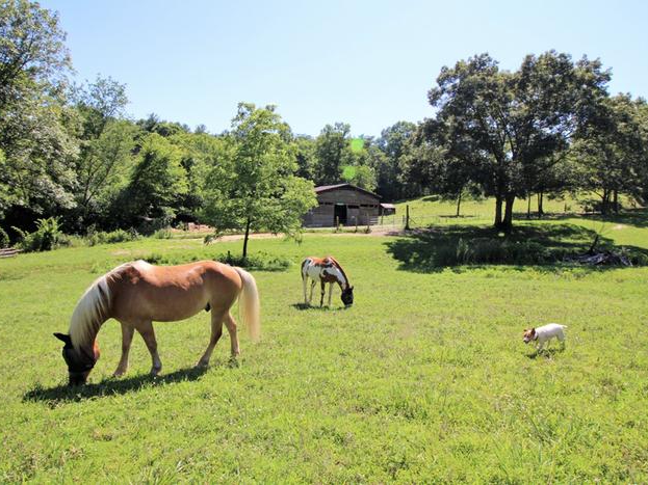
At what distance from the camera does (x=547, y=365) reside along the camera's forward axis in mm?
7122

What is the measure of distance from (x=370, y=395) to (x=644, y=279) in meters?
19.2

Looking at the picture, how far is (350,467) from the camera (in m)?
4.23

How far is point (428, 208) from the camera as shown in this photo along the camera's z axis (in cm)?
7300

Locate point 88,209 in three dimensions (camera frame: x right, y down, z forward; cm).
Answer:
(-2378, -337, 4222)

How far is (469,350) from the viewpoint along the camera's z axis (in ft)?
25.9

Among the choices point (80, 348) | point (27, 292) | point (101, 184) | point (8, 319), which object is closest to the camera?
point (80, 348)

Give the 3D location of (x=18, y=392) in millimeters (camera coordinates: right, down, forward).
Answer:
(-4609, 2260, 6324)

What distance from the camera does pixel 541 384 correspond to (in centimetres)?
615

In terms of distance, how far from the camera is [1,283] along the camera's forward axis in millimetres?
19956

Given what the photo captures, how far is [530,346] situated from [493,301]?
5.50 m

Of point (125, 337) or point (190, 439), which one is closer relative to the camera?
point (190, 439)

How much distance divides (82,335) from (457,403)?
5.63 meters

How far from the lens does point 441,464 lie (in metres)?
4.20

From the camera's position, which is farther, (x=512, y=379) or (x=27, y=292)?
(x=27, y=292)

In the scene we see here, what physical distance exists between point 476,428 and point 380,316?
6494 millimetres

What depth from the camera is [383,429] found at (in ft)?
16.1

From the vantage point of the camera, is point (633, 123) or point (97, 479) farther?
point (633, 123)

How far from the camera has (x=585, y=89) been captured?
100 ft

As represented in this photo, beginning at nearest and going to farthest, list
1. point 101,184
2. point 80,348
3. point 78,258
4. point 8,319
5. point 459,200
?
1. point 80,348
2. point 8,319
3. point 78,258
4. point 101,184
5. point 459,200

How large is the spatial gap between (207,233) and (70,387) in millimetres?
37414

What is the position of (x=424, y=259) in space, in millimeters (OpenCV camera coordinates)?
(6471, 1065, 26008)

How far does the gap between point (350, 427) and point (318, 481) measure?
3.40ft
